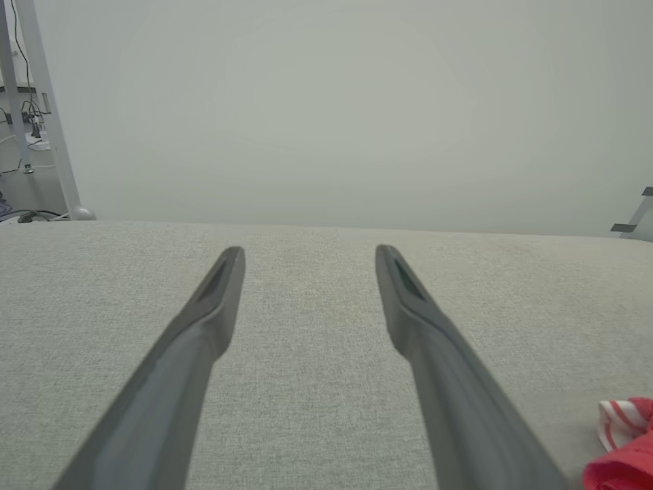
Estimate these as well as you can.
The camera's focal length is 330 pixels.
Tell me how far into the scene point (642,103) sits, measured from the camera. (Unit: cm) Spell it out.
sixty-three centimetres
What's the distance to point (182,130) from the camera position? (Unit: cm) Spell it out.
fifty-six centimetres
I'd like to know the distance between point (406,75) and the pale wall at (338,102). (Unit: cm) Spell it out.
twelve centimetres
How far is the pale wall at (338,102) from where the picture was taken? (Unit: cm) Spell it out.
fifty-six centimetres
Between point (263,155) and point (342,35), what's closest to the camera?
point (342,35)
